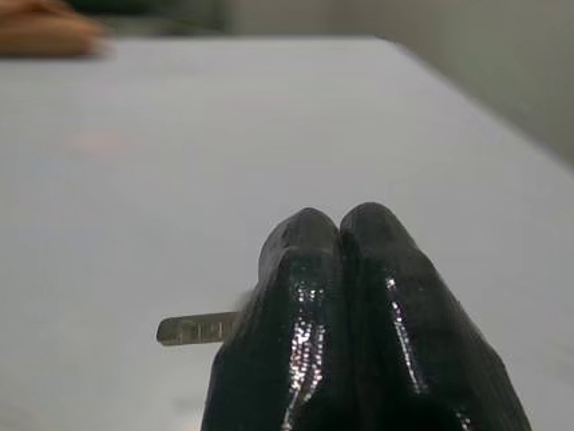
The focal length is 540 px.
What's the range from the camera to the spot at pixel x=311, y=213, in mm? A rough figure will do.
98 mm

Could you estimate how far the spot at pixel x=19, y=414 is from the camera, in mm? A rough figure will do.
195 mm

Do you think the spot at pixel x=214, y=415 or the spot at pixel x=343, y=229 is closer to the camera?
the spot at pixel x=214, y=415

